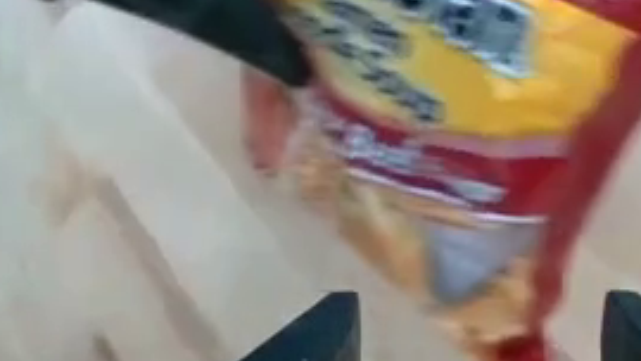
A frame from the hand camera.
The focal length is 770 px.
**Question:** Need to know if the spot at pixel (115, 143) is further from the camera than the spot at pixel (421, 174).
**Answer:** Yes

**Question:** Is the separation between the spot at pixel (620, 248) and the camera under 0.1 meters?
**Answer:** No

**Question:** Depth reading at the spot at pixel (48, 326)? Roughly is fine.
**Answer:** 0.38 meters

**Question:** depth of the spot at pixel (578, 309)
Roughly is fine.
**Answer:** 0.25 meters

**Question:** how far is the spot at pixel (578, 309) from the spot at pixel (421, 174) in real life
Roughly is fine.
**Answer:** 0.11 meters

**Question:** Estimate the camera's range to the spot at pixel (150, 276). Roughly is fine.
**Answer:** 0.35 meters

